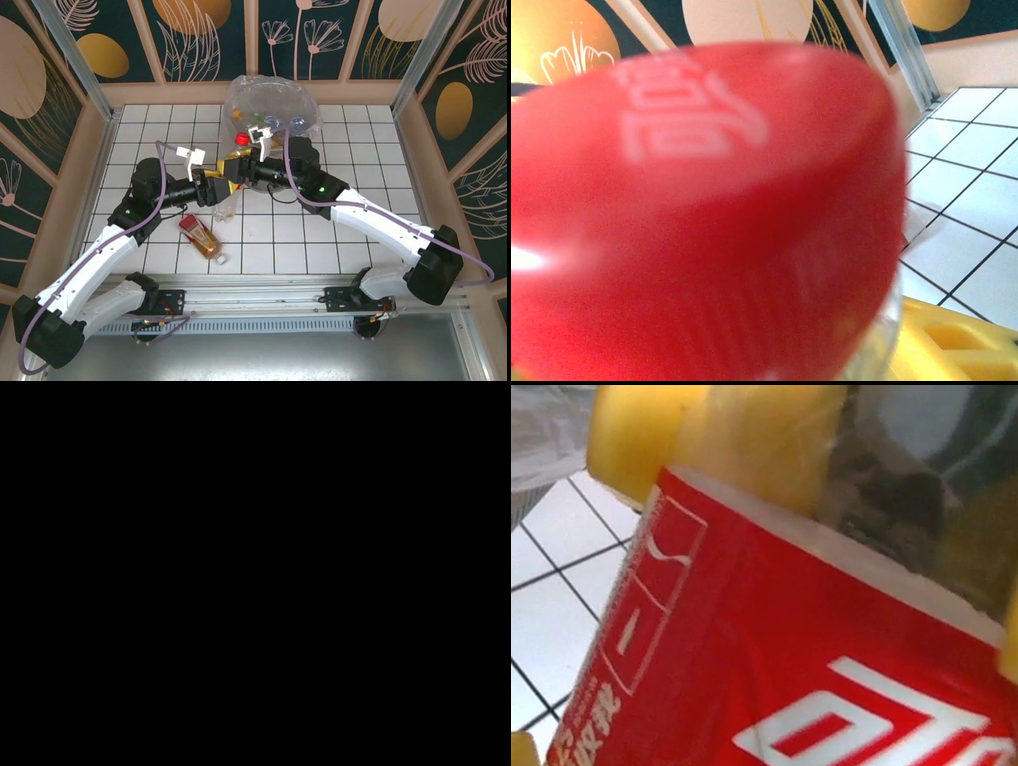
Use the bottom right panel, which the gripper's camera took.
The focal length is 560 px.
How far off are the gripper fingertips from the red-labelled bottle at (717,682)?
39 millimeters
